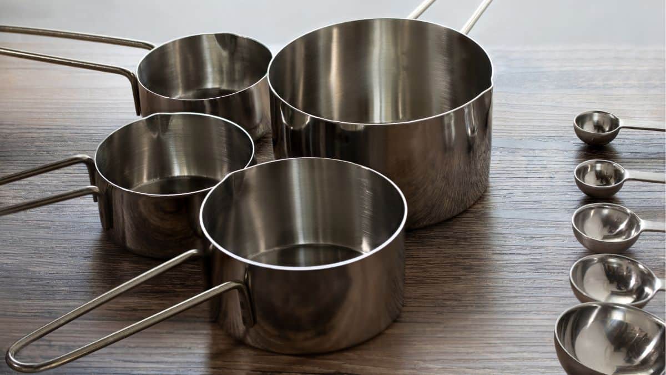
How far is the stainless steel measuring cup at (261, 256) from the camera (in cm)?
62.1
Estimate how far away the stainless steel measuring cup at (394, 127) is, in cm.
72.8
